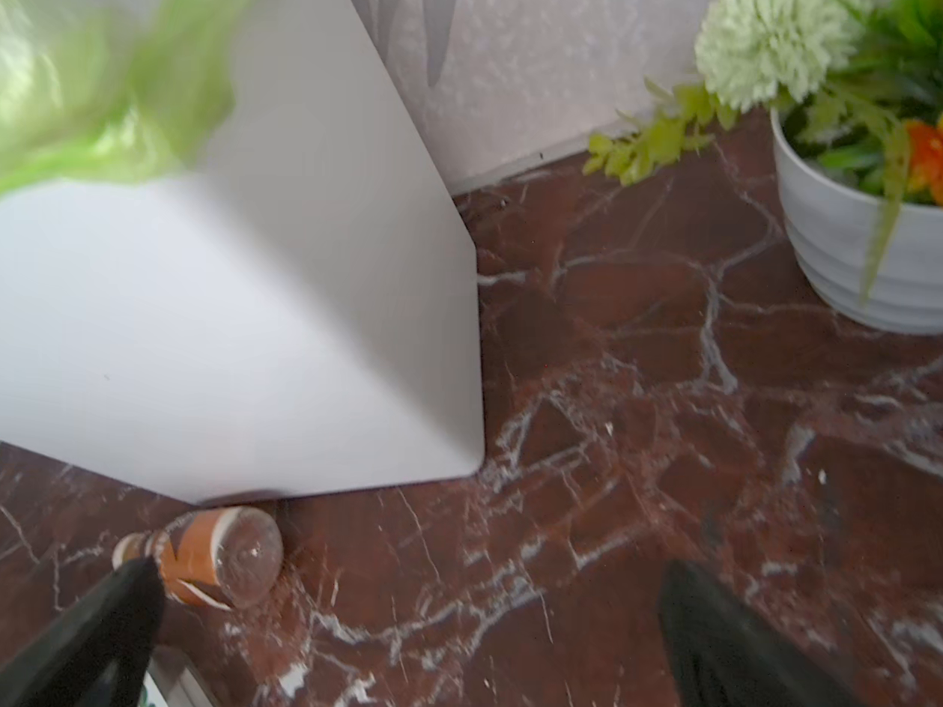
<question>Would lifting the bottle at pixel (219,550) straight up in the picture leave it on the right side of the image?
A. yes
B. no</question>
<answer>B</answer>
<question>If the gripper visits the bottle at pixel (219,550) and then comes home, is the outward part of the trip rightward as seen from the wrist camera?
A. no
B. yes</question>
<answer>A</answer>
